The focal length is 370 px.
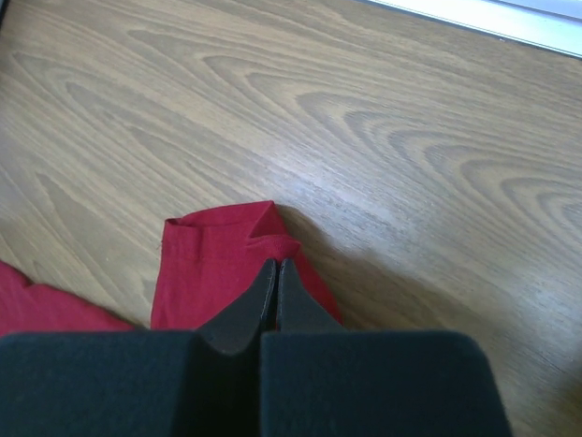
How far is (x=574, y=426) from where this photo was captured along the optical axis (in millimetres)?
152

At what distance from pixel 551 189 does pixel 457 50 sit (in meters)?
0.083

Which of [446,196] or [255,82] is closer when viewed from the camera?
[446,196]

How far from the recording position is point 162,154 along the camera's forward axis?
0.930 feet

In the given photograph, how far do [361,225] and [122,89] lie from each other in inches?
9.56

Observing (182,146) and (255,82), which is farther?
(182,146)

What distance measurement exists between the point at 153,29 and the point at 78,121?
115 millimetres

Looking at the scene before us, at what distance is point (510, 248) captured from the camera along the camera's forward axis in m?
0.169

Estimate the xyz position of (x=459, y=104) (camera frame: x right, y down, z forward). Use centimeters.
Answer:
(8.6, -5.8, 18.4)

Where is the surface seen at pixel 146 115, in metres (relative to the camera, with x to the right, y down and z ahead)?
(-0.117, -0.083, 0.296)

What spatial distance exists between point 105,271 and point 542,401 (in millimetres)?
305

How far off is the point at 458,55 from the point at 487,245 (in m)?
0.098

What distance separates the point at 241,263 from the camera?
0.766 feet

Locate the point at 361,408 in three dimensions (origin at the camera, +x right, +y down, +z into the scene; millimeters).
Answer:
(6, 16, 30)

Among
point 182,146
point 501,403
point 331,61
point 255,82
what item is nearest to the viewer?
point 501,403

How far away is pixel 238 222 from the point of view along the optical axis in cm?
24.0

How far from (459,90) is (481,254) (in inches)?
3.29

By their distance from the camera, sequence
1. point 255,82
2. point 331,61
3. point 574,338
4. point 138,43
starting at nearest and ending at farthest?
point 574,338, point 331,61, point 255,82, point 138,43

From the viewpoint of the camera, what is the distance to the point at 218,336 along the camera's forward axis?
7.6 centimetres

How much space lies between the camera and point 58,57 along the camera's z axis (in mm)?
366

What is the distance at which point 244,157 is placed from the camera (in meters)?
0.245

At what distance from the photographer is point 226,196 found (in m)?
0.250

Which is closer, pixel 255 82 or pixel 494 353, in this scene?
pixel 494 353
